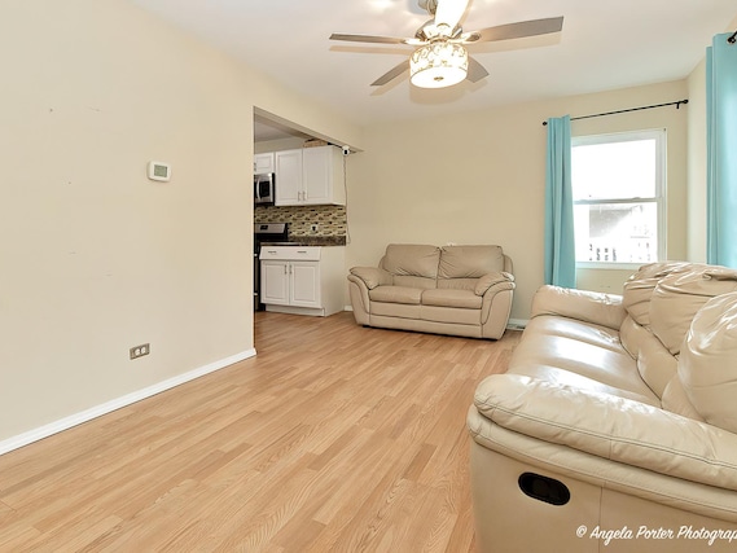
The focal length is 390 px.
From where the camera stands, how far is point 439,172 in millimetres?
5095

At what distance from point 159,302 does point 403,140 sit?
12.4 ft

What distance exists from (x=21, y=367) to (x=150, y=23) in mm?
2257

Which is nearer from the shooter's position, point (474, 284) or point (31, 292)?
point (31, 292)

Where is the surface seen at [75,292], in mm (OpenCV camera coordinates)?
(-1675, 89, 2170)

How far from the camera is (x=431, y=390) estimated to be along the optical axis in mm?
2730

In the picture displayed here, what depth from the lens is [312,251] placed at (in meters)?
5.14

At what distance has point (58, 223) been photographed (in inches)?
82.1

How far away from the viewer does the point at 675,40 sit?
3194 millimetres

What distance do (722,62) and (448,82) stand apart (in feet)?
6.29

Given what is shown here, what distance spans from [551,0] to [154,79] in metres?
2.65

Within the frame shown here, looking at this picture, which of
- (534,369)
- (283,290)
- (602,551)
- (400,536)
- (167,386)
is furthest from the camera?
(283,290)

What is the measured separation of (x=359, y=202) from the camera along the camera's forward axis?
5605 millimetres

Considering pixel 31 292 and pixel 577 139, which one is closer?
pixel 31 292

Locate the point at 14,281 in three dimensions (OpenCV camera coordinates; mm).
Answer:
(-1794, 27, 1911)

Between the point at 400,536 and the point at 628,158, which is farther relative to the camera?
the point at 628,158

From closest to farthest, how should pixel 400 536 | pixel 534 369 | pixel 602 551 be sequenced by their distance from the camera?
pixel 602 551 → pixel 400 536 → pixel 534 369

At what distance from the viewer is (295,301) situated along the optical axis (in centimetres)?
529

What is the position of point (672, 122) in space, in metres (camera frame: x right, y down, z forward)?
(3.00, -1.53, 4.04)

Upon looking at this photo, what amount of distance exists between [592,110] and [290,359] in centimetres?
407

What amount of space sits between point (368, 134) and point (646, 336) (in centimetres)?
438

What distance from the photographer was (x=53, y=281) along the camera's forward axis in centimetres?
207

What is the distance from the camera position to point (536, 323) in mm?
2574
